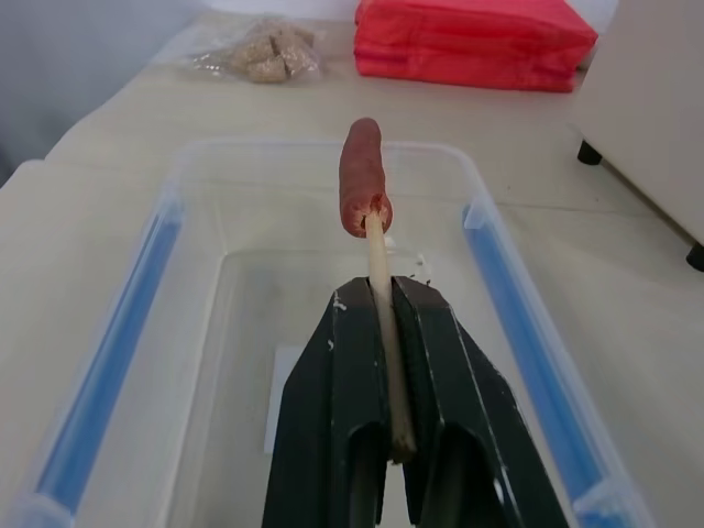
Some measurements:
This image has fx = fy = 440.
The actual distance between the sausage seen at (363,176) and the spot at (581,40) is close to 406mm.
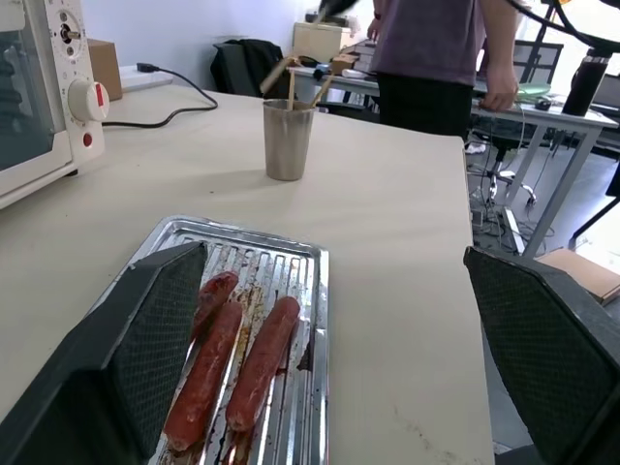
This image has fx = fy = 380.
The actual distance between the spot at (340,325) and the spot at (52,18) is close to 360mm.
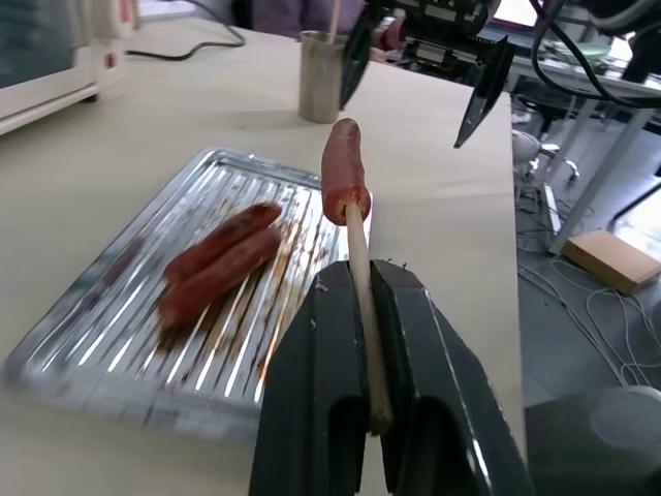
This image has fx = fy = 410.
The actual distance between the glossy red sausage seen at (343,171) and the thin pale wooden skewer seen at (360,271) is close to 52mm.
